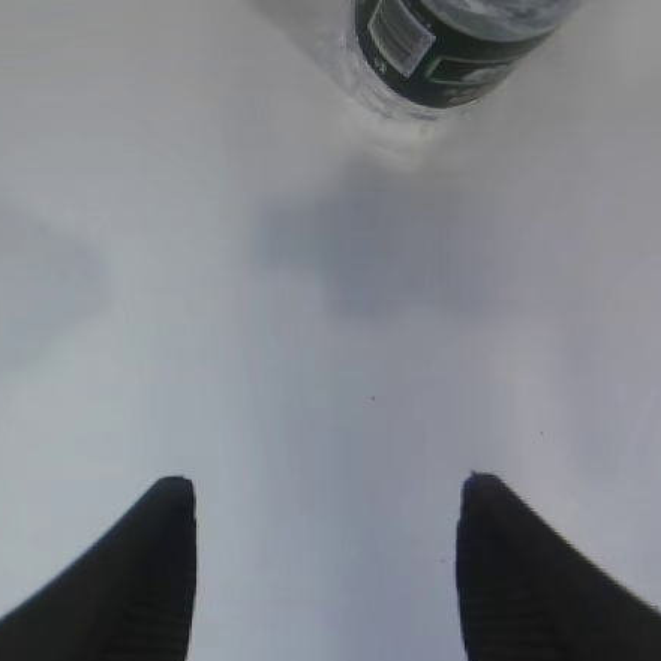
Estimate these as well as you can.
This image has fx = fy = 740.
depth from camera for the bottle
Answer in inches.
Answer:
8.5 inches
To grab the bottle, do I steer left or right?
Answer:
right
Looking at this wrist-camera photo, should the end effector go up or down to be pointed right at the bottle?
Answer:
up
